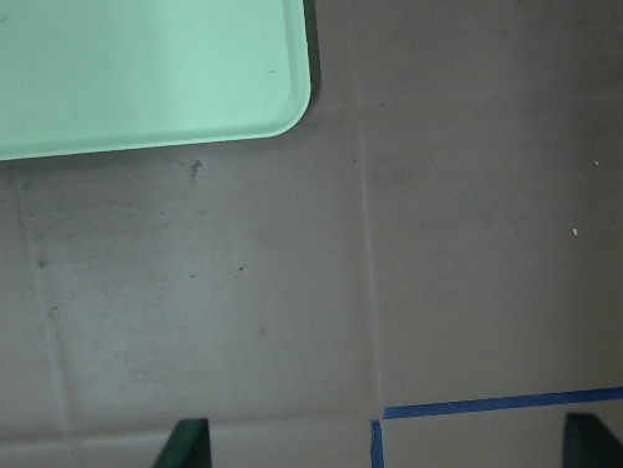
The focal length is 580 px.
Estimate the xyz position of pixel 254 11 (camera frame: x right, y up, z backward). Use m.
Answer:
(-0.039, 0.154, -0.403)

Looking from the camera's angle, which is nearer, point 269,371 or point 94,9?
point 94,9

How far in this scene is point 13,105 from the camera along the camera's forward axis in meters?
0.422

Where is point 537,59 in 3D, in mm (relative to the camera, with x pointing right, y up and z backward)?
(161, 124, -405)

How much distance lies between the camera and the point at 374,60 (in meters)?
0.409

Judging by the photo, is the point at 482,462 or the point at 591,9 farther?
the point at 482,462

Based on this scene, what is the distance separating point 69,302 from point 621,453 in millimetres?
420

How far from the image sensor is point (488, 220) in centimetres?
43.2

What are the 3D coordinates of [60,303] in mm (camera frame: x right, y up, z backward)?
(-192, -53, -458)

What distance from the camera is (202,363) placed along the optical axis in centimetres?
46.5

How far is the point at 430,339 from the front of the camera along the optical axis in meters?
0.454

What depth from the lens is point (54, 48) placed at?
0.413 meters

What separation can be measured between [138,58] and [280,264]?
180 mm

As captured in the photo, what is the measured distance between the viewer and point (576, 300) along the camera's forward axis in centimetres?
44.2

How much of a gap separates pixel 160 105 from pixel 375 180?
0.164 metres

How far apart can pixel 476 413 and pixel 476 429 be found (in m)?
0.014

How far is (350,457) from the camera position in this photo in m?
0.478

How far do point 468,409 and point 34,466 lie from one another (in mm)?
356

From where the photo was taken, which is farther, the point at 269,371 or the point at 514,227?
the point at 269,371

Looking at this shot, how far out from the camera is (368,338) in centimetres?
45.5

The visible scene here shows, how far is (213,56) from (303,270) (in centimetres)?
16.9
